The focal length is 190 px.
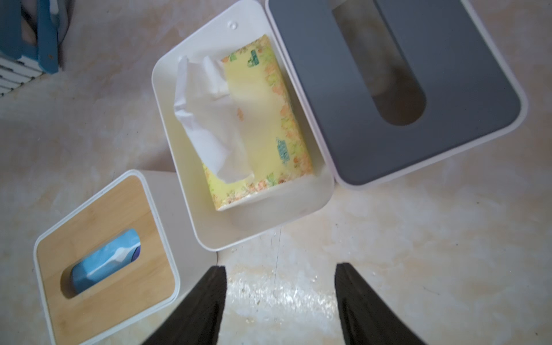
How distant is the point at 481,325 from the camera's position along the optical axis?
0.158 metres

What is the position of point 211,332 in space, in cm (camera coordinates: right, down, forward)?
(-2.8, 6.3, 8.1)

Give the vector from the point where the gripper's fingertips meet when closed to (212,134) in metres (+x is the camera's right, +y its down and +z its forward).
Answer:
(-0.043, -0.072, 0.032)

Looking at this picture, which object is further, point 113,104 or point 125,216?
point 113,104

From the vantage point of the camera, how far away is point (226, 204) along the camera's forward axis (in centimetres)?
17.1

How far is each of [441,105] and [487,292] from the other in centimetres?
15.1

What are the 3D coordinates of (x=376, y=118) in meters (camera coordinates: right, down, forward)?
(0.071, -0.035, 0.138)

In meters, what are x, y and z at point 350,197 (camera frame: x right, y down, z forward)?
(0.073, 0.025, 0.192)

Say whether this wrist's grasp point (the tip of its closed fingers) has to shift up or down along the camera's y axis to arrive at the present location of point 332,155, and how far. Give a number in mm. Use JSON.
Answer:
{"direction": "up", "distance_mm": 61}

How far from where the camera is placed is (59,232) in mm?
215

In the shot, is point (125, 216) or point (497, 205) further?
point (125, 216)

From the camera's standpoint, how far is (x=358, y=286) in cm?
7.6

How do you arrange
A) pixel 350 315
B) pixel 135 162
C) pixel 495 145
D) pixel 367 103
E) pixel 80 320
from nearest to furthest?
pixel 350 315 → pixel 367 103 → pixel 495 145 → pixel 80 320 → pixel 135 162

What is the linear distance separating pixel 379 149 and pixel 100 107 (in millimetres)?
385

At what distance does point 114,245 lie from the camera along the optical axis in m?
0.209

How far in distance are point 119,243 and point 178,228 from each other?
0.076 meters

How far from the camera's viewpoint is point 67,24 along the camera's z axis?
1.072 ft

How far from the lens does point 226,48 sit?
0.189 m

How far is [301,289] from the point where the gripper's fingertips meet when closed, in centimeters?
12.4

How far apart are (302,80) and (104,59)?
338 millimetres

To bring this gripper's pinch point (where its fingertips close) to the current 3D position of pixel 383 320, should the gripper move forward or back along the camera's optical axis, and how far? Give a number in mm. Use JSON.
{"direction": "back", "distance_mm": 34}

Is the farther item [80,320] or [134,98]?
[134,98]

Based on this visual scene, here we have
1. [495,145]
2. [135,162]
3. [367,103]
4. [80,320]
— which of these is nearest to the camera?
[367,103]

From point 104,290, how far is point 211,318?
0.189 meters

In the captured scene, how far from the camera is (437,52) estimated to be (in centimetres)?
13.1

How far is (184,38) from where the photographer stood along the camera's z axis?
0.261 meters

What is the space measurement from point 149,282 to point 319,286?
16.1cm
